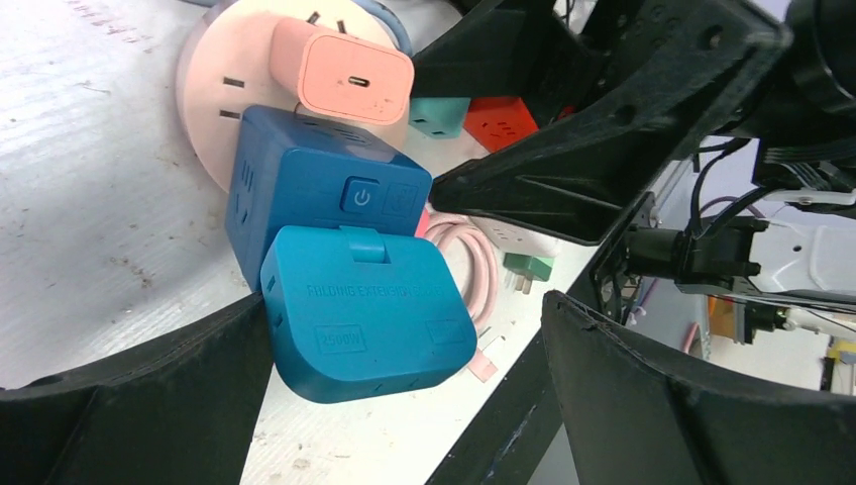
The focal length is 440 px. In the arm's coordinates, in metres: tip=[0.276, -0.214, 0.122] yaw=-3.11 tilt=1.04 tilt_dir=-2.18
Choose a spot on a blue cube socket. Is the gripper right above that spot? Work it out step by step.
Blue cube socket: pixel (319, 176)
Where the gripper would land: (410, 297)
Gap right in the image ≈ -0.022 m
Gap up in the image ≈ 0.041 m
Image right, in the arm's axes = (cos(yaw), sin(yaw)) = (cos(-3.11), sin(-3.11)) = (-1.000, -0.032)
Image up, in the arm's axes = (-sin(yaw), cos(yaw)) = (0.032, -1.000)
Move = gap right × image right + gap up × image up = -0.022 × (-1.000, -0.032) + 0.041 × (0.032, -1.000) = (0.023, -0.040) m
New position = tip + move = (0.276, -0.214) + (0.023, -0.040) = (0.299, -0.254) m
Distance to move = √(0.023² + (-0.040)²) = 0.046 m
Lined up (within 0.02 m)? 0.046 ≥ 0.02, so no
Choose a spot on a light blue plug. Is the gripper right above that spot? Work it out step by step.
Light blue plug: pixel (438, 113)
Where the gripper would land: (410, 297)
Gap right in the image ≈ 0.103 m
Gap up in the image ≈ 0.085 m
Image right, in the arm's axes = (cos(yaw), sin(yaw)) = (cos(-3.11), sin(-3.11)) = (-1.000, -0.032)
Image up, in the arm's axes = (-sin(yaw), cos(yaw)) = (0.032, -1.000)
Move = gap right × image right + gap up × image up = 0.103 × (-1.000, -0.032) + 0.085 × (0.032, -1.000) = (-0.100, -0.088) m
New position = tip + move = (0.276, -0.214) + (-0.100, -0.088) = (0.176, -0.302) m
Distance to move = √((-0.100)² + (-0.088)²) = 0.133 m
Lined up (within 0.02 m)? 0.133 ≥ 0.02, so no
